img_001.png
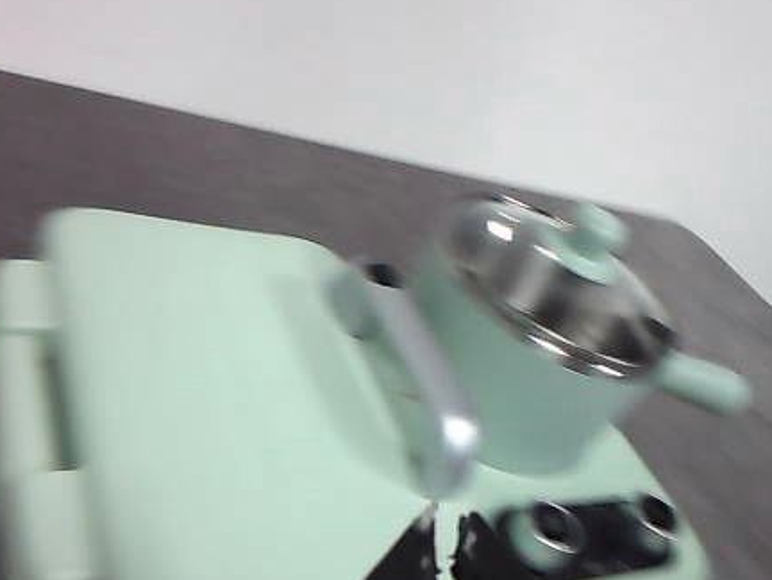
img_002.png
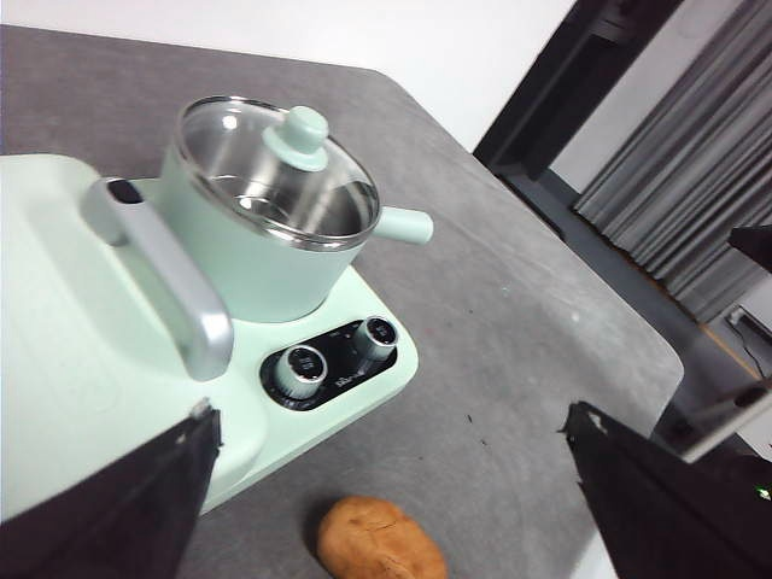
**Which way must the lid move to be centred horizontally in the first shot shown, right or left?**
Left

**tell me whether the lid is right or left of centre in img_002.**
Left

